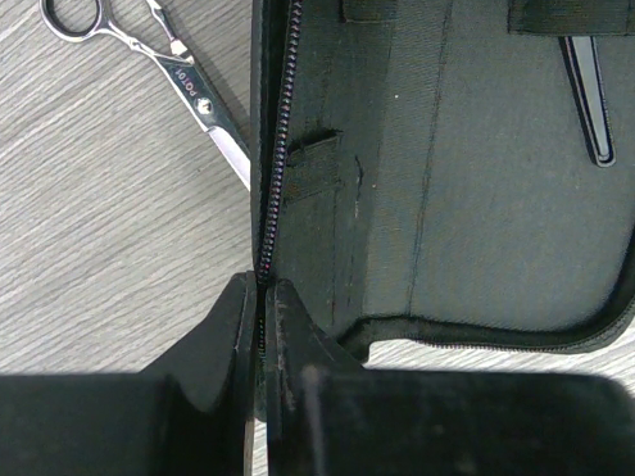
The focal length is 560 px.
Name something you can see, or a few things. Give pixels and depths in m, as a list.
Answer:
- scissors (160, 46): 0.207 m
- zip case (494, 193): 0.217 m

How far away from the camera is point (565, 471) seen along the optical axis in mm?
33

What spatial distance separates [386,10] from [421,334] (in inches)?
5.05

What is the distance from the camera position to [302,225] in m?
0.166

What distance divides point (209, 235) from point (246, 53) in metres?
0.075

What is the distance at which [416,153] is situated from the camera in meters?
0.212

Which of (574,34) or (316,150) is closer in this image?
(316,150)

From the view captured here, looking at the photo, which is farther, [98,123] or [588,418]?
[98,123]

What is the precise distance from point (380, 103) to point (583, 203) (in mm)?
87

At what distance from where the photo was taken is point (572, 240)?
0.224m

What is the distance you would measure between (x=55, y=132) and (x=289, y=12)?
0.442ft

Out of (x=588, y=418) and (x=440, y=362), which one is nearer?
(x=588, y=418)

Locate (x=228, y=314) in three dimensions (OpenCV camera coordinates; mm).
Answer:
(-18, 16, 112)

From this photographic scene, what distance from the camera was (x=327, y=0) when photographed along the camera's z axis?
0.503 ft

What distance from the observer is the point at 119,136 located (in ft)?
0.716

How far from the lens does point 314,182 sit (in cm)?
16.7

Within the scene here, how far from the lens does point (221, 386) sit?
79 mm

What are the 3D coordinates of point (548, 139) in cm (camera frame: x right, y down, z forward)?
(8.4, -3.7, 21.1)
